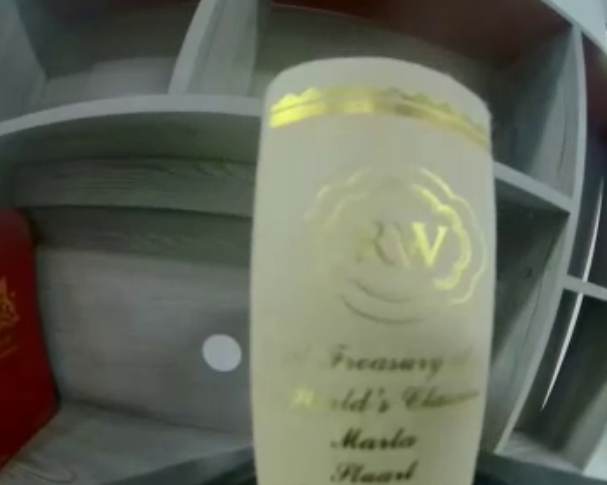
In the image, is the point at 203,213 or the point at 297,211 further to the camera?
the point at 203,213

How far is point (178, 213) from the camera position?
28.5cm

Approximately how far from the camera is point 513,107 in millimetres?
243

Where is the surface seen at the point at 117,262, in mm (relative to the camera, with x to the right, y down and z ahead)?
(-211, 12, 283)

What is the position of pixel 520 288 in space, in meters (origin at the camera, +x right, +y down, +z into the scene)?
(0.195, 0.032, 0.187)

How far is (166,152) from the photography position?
0.799ft

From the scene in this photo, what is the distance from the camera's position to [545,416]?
0.255 metres

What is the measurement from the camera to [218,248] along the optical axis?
0.287 metres

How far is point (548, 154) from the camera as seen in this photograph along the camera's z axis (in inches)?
7.18

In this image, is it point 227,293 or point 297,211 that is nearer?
point 297,211

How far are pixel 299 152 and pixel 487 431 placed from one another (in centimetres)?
28.5

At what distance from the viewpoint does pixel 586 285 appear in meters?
0.150

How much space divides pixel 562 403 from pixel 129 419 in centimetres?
64.9

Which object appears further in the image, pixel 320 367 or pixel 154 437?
pixel 154 437

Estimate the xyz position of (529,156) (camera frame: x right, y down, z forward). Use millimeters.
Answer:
(214, -101, 209)

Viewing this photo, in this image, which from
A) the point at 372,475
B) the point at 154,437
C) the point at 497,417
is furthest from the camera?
the point at 154,437

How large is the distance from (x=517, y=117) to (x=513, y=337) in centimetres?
24.2

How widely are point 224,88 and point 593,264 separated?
0.523 m

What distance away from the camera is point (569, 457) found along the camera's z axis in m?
0.178

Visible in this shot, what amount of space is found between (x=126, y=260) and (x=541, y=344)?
1.380 feet

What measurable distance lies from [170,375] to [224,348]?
0.269 feet

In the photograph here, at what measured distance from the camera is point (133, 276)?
0.285m

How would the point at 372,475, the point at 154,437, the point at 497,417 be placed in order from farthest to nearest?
the point at 154,437, the point at 497,417, the point at 372,475
